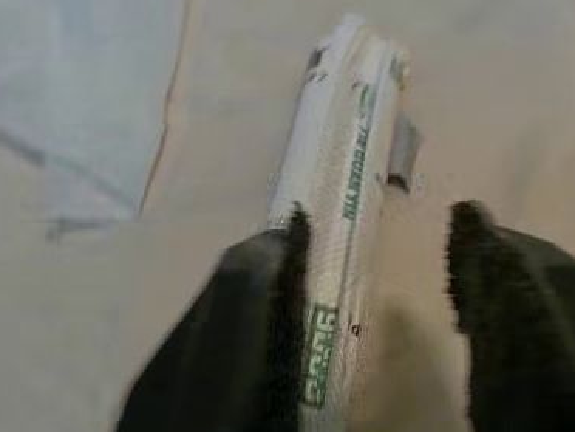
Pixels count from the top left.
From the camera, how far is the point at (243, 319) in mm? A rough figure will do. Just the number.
73
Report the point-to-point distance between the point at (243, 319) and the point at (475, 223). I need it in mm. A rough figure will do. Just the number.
46
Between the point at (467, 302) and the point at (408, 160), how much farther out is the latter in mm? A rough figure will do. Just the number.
70
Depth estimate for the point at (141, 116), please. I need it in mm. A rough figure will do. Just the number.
189
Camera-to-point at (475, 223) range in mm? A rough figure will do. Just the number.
100
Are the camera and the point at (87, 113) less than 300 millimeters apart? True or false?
True
